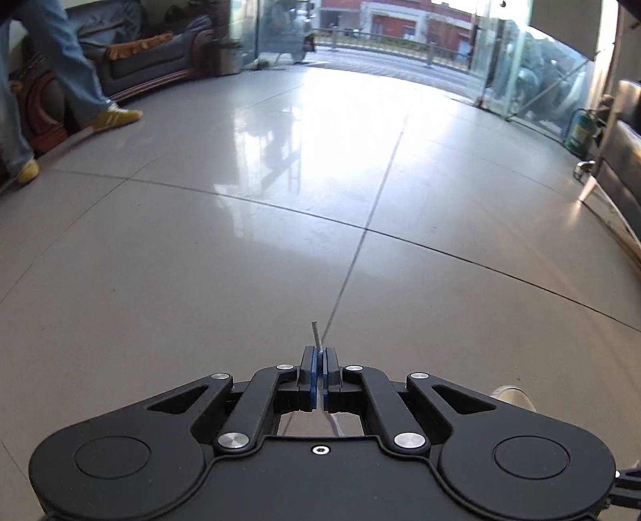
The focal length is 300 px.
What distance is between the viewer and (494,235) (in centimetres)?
57.2

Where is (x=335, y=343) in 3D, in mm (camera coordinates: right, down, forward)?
(16, 81, 379)

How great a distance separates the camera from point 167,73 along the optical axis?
1.398m

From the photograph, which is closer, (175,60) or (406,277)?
(406,277)

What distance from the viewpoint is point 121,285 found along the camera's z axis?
0.410 m

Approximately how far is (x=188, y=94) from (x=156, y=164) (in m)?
0.939

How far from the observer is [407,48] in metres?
2.784

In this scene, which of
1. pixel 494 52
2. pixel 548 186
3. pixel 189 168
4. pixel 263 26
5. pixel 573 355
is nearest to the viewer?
pixel 573 355

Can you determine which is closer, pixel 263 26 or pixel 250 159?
pixel 250 159

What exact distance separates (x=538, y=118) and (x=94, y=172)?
256.8cm

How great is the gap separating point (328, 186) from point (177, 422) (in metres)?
0.625

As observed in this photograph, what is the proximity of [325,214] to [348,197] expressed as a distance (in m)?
0.079

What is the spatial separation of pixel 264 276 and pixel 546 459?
0.428 m

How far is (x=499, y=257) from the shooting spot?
20.57 inches

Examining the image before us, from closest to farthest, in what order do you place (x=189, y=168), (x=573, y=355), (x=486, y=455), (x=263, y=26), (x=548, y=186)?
(x=486, y=455) → (x=573, y=355) → (x=189, y=168) → (x=548, y=186) → (x=263, y=26)

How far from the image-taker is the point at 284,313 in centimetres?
40.4

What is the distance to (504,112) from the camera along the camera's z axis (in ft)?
4.838

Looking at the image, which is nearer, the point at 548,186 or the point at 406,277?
the point at 406,277

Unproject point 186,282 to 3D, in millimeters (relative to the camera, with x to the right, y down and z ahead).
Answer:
(-208, 4, 426)

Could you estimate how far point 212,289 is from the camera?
0.423 meters

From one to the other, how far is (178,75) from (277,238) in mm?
1824

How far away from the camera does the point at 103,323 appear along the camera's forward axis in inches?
14.16

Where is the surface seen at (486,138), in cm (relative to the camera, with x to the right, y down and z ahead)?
(71.4, -61.9, 107.5)
